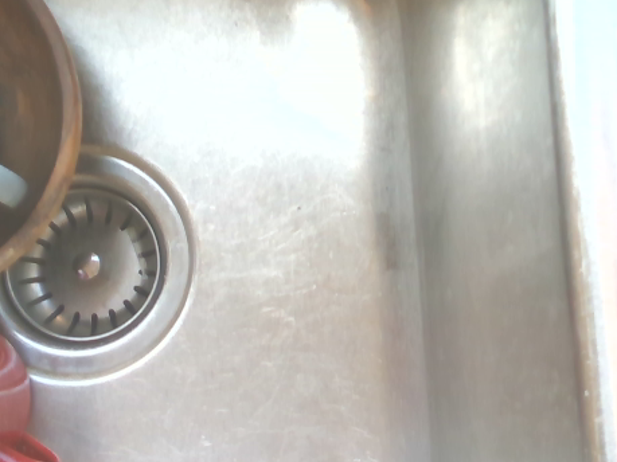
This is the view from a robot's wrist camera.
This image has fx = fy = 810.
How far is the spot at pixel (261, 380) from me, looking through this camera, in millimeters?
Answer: 382
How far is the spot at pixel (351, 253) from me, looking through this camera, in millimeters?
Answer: 389
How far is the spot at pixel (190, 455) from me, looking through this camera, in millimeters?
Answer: 378
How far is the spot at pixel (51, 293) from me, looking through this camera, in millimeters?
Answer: 384
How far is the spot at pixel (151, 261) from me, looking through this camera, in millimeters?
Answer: 385
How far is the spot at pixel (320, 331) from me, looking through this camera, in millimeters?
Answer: 385
